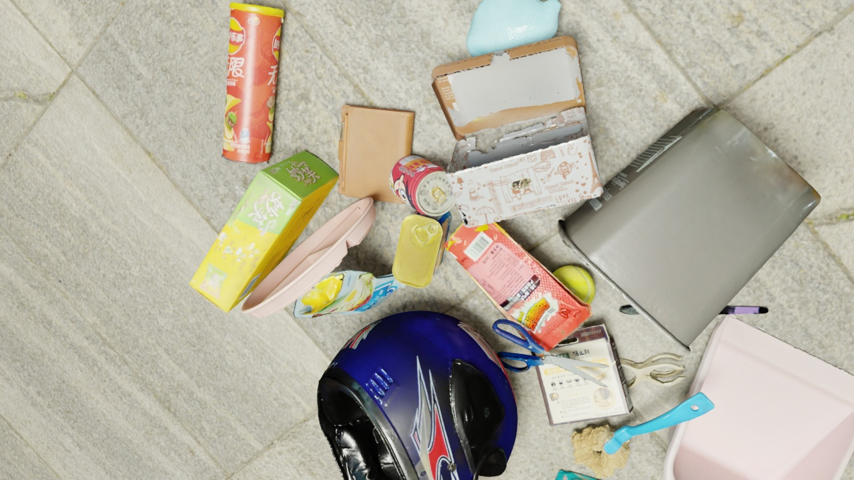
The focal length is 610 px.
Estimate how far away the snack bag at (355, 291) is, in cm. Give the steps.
Endpoints: (299, 298), (404, 286)
Real size ≈ 14.7 cm
Size in pixels = √((404 − 299)² + (298 − 286)²) = 106 px
Depth = focal length × real size ÷ size in pixels = 610 × 14.7 ÷ 106 = 84.6 cm
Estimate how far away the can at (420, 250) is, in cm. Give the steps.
Endpoints: (426, 216), (410, 286)
Real size ≈ 10.1 cm
Size in pixels = √((426 − 410)² + (286 − 216)²) = 72 px
Depth = focal length × real size ÷ size in pixels = 610 × 10.1 ÷ 72 = 85.6 cm
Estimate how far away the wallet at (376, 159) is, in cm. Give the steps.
Endpoints: (376, 108), (376, 200)
Real size ≈ 13.1 cm
Size in pixels = 200 − 108 = 92 px
Depth = focal length × real size ÷ size in pixels = 610 × 13.1 ÷ 92 = 86.9 cm
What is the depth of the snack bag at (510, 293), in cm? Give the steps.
Endpoints: (457, 228), (574, 332)
Real size ≈ 21.1 cm
Size in pixels = √((574 − 457)² + (332 − 228)²) = 157 px
Depth = focal length × real size ÷ size in pixels = 610 × 21.1 ÷ 157 = 82.0 cm
